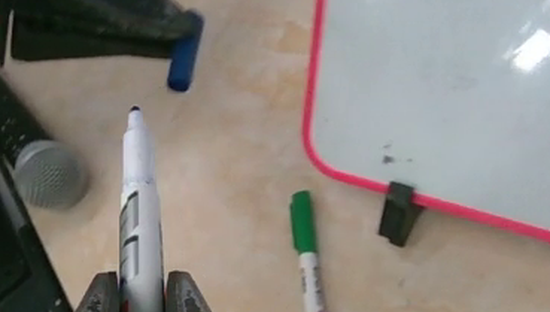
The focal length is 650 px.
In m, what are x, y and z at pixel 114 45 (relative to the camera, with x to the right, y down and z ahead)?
(-0.074, -0.050, 0.289)

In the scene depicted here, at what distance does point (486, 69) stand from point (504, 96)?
15 mm

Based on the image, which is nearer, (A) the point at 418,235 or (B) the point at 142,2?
(B) the point at 142,2

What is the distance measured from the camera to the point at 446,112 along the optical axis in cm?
33.9

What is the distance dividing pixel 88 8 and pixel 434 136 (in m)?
0.183

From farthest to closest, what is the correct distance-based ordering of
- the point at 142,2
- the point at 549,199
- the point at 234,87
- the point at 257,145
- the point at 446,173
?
the point at 234,87 → the point at 257,145 → the point at 446,173 → the point at 549,199 → the point at 142,2

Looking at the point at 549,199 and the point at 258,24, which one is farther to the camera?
the point at 258,24

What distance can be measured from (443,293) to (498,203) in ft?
0.182

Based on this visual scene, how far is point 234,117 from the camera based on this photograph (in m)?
0.467

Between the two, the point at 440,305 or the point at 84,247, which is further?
the point at 84,247

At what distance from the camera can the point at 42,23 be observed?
27.2 centimetres

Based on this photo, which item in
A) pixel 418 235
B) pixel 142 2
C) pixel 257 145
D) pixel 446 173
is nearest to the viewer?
pixel 142 2

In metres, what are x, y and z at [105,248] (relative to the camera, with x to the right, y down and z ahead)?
(-0.121, 0.066, 0.443)

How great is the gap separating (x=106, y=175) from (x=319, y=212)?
174mm

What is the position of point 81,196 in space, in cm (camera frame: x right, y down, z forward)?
(-14.8, 3.1, 47.6)

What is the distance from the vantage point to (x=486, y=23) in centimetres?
31.9

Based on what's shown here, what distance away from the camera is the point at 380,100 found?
355 mm

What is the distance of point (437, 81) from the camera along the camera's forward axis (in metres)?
0.337

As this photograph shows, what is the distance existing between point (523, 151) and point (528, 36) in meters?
0.053

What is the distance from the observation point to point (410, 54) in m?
0.341

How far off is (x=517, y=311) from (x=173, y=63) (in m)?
0.209

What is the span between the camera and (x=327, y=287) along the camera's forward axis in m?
0.376

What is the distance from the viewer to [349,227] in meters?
0.392
